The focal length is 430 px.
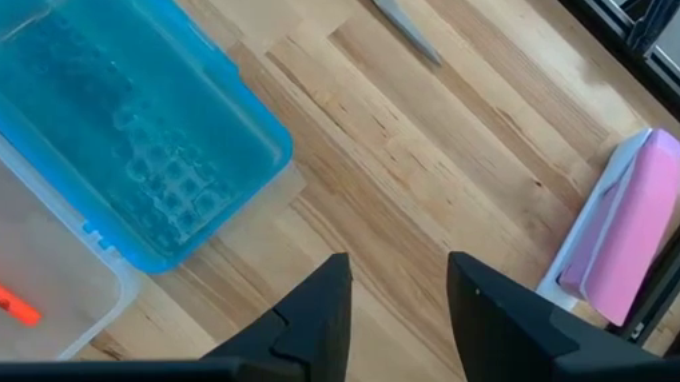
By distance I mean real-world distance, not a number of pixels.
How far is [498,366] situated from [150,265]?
0.855 ft

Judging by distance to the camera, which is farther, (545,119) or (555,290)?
(545,119)

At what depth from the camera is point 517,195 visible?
359 millimetres

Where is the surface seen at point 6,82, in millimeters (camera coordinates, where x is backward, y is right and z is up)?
(-323, -238, 78)

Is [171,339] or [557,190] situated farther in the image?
[557,190]

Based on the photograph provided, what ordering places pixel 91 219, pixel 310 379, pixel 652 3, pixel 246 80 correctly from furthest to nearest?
pixel 652 3 → pixel 246 80 → pixel 91 219 → pixel 310 379

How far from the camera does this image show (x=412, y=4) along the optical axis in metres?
0.373

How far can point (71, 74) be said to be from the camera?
329 mm

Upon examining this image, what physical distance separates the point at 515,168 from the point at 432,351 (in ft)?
0.545

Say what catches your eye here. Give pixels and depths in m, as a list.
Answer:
- pink block (628,225): 0.299 m

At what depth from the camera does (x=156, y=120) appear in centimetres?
33.1

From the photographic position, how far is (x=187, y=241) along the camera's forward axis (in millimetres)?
316

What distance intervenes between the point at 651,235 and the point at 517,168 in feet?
0.360

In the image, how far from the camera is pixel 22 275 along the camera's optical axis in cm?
30.4

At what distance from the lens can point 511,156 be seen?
0.363 m

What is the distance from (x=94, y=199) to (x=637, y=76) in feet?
1.531

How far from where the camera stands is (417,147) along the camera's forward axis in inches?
13.95

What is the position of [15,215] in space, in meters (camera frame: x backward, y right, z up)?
(-0.309, -0.223, -0.017)
